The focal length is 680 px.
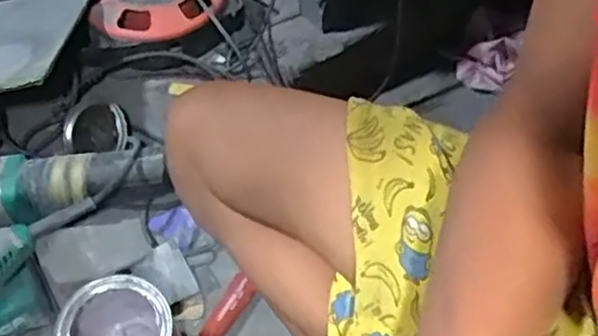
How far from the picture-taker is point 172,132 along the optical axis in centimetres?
57.1

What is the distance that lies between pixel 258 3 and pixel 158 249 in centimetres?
40.5

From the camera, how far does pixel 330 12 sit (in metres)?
0.83

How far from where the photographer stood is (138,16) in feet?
2.89

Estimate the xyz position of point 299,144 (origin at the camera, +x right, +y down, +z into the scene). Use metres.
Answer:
(-0.001, -0.019, 0.540)

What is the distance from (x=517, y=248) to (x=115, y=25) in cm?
65.1

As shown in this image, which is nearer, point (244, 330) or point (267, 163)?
point (267, 163)

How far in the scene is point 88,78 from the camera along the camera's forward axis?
2.998 ft

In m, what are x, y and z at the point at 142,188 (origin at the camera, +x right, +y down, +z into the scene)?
(-0.183, 0.024, 0.785)

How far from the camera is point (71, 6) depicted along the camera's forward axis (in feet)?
2.95

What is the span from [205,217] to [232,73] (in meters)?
0.41

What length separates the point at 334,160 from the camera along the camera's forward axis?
1.747ft

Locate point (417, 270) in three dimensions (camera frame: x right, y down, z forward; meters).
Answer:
(0.082, 0.071, 0.483)

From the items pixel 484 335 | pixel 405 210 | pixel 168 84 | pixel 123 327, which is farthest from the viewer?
pixel 168 84

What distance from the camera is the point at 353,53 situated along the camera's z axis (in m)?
0.86

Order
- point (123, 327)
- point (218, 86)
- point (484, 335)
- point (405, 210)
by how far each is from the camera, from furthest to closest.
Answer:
point (123, 327) → point (218, 86) → point (405, 210) → point (484, 335)

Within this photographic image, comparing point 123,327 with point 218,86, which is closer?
point 218,86

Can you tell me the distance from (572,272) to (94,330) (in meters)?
0.50

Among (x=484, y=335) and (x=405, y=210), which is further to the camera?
(x=405, y=210)

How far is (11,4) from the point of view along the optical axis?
931 mm

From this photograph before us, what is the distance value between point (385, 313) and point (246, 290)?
28.9 cm

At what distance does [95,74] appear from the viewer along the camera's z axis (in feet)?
3.00
